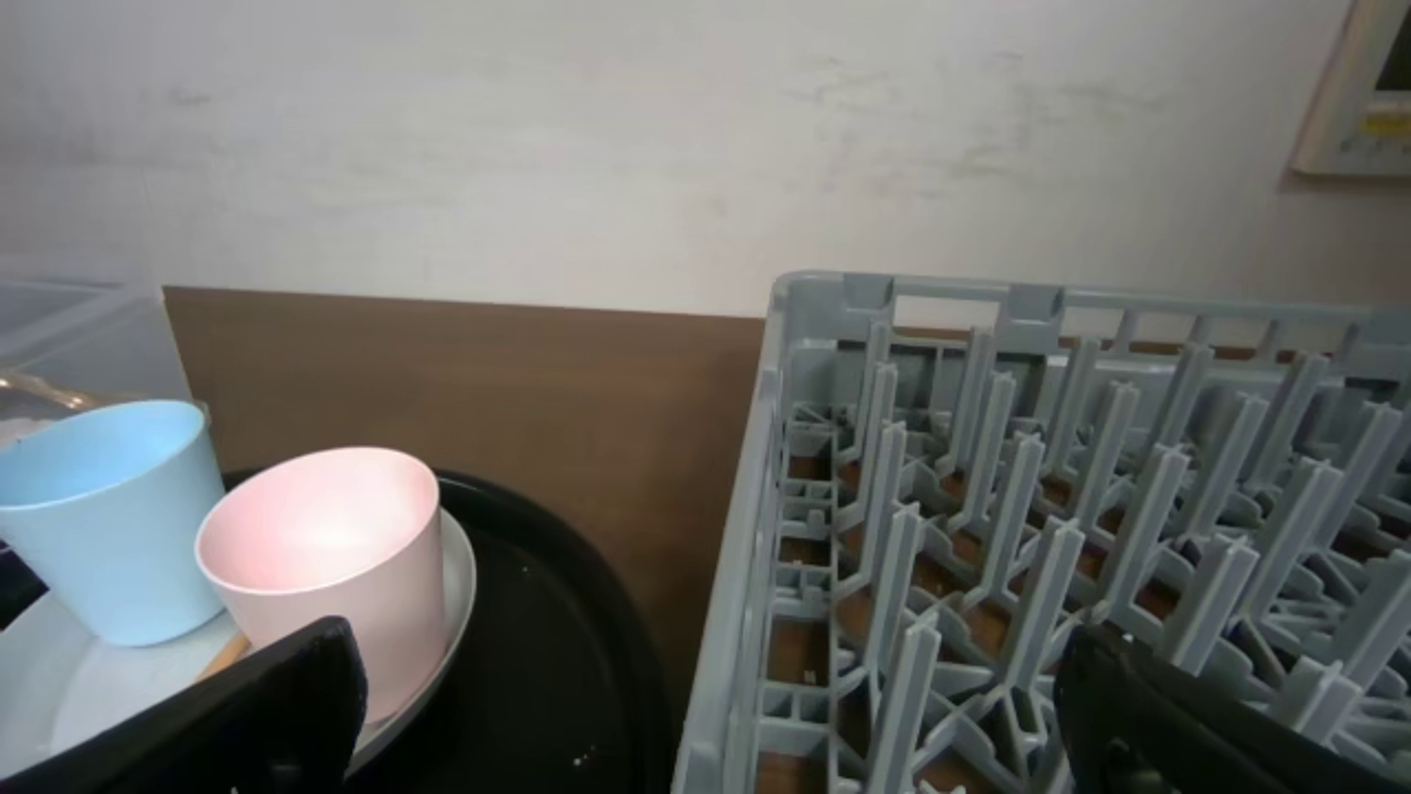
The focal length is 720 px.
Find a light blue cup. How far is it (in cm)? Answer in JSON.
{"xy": [100, 497], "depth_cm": 25.0}
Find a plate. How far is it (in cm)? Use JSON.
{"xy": [80, 682], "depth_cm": 28.6}
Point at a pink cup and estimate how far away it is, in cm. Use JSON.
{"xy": [320, 537], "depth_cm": 27.5}
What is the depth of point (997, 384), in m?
0.35
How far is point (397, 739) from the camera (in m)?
0.26
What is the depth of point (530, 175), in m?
0.59
